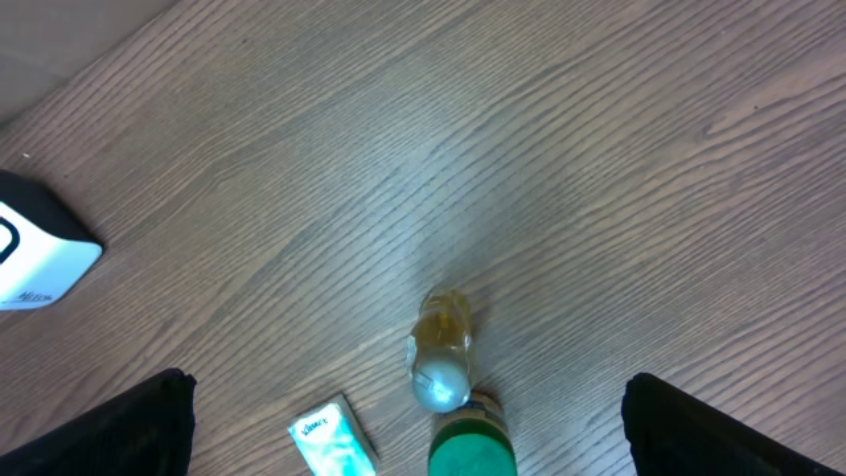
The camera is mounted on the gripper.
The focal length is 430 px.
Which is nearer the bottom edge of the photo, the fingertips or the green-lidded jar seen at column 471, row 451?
the green-lidded jar seen at column 471, row 451

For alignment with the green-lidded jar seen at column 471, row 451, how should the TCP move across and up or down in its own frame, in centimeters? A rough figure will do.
right by 4 cm and down by 20 cm

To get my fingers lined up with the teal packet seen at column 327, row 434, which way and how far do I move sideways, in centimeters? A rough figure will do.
left by 8 cm

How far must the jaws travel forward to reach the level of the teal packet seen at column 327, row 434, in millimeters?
~198 mm

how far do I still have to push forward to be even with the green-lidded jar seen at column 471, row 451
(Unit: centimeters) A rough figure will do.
~14 cm

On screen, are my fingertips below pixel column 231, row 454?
no

